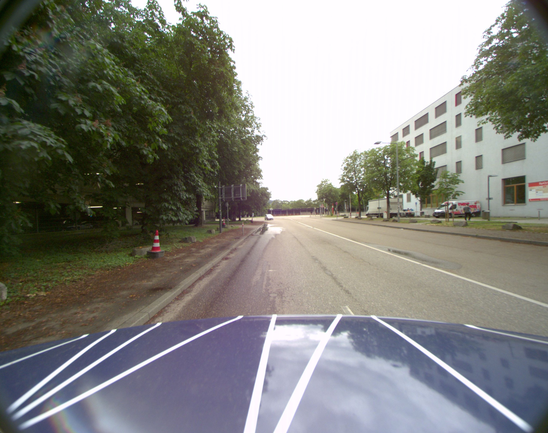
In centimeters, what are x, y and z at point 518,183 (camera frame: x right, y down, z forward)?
(3183, -460, 2517)

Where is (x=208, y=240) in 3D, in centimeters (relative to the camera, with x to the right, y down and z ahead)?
(-423, 136, 1227)

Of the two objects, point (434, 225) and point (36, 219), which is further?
point (434, 225)

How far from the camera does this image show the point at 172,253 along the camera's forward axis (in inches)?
317

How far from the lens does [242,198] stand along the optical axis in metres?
15.6

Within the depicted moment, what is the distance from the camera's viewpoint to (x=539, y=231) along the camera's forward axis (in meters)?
9.82

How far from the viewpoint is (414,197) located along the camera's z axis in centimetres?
4024

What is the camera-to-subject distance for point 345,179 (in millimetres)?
31581

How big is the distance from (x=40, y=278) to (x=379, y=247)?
1123 centimetres

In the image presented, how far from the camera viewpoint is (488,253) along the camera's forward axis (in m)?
6.93

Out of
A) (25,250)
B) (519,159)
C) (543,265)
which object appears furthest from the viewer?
(519,159)

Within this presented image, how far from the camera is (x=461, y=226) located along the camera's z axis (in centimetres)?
1339

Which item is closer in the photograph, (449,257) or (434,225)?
(449,257)

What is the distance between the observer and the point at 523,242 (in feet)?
25.9

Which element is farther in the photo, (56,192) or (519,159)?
(519,159)

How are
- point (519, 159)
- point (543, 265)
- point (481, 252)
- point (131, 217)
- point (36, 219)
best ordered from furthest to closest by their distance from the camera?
point (519, 159)
point (131, 217)
point (481, 252)
point (543, 265)
point (36, 219)

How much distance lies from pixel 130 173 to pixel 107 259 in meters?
3.57

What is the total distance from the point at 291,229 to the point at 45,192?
1781cm

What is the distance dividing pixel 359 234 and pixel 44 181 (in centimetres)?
1471

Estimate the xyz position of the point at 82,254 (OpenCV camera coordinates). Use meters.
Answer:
(-6.75, 1.27, 6.76)

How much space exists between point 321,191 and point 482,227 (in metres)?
36.1

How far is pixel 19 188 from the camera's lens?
3469 mm

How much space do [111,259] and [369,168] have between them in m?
31.6
